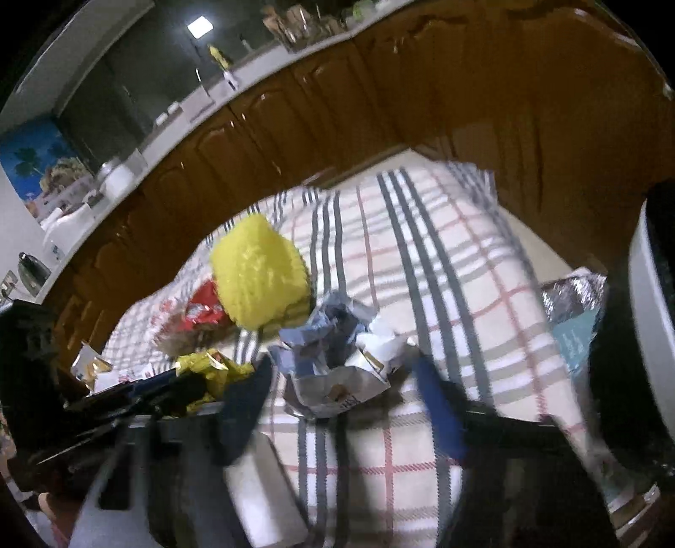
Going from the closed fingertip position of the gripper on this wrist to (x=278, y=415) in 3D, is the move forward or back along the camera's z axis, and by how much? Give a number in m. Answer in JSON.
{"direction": "forward", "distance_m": 0.026}

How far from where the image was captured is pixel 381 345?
0.120m

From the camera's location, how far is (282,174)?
4.198 feet

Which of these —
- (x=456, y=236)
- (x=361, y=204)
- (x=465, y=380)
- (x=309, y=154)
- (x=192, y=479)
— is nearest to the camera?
(x=192, y=479)

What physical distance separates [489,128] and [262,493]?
0.851 metres

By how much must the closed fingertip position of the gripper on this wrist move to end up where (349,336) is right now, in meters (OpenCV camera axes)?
(0.002, -0.014, 0.000)

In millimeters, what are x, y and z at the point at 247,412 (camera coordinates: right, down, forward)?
(-34, 43, 80)

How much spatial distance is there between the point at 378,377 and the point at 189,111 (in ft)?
6.518

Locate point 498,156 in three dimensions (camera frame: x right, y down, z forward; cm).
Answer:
(46.0, -39.9, 60.1)

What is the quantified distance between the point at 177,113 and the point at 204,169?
74.6cm

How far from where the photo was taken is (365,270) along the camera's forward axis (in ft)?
0.638

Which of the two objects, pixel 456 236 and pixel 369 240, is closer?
pixel 456 236

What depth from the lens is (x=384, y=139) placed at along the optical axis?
125.3cm

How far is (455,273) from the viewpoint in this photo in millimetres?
153

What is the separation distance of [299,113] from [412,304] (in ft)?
4.272

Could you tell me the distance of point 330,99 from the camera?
1.043 meters

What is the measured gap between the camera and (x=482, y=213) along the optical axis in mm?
177

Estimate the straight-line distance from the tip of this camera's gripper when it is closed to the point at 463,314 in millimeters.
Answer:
70

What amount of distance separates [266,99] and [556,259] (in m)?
1.367

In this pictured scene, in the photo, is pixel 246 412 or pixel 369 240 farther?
pixel 369 240

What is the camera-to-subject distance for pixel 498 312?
11.9cm

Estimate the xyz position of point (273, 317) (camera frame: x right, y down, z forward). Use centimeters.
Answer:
(-5.6, 2.1, 20.1)

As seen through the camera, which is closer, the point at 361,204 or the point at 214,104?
the point at 361,204

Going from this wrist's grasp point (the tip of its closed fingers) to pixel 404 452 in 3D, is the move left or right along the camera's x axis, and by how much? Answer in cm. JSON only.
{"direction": "right", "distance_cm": 2.9}

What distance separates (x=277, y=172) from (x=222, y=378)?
4.362ft

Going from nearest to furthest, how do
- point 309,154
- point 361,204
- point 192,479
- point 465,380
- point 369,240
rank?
point 192,479 → point 465,380 → point 369,240 → point 361,204 → point 309,154

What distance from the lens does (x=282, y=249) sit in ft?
0.679
